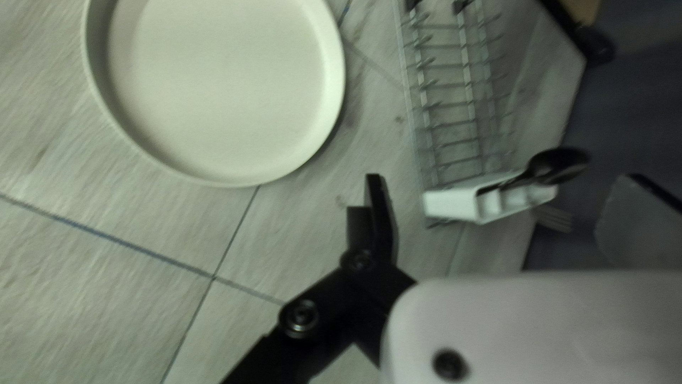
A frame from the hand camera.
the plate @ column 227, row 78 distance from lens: 39.2cm
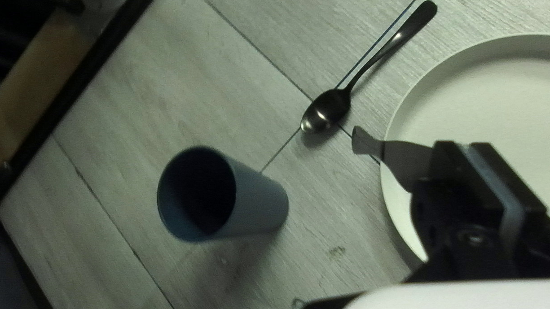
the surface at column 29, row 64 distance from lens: 80.0cm
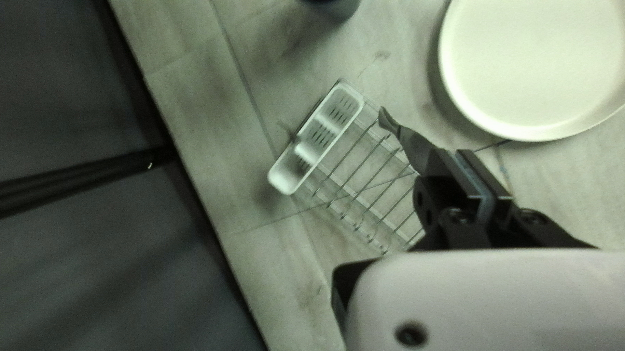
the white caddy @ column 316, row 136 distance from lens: 45.1cm
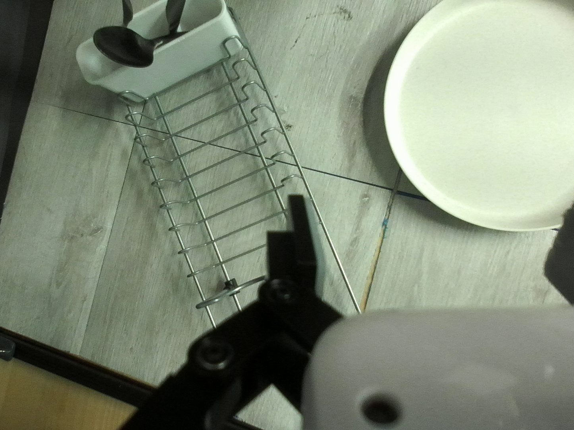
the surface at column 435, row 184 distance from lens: 46.1cm
